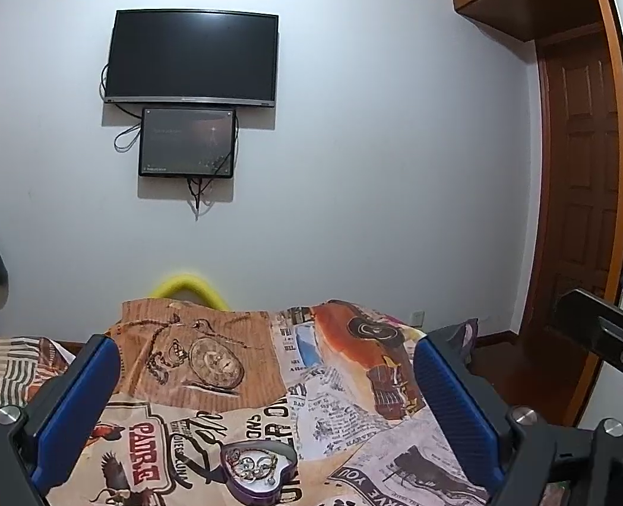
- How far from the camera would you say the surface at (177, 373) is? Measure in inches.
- I'd say 26.4 in.
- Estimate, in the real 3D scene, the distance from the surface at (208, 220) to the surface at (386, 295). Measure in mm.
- Estimated: 976 mm.
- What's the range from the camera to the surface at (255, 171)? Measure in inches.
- Around 61.0 in.
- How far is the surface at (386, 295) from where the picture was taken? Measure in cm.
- Approximately 187.7 cm.
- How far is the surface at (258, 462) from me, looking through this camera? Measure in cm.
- 42.3 cm or so.
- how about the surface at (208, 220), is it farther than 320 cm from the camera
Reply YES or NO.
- NO
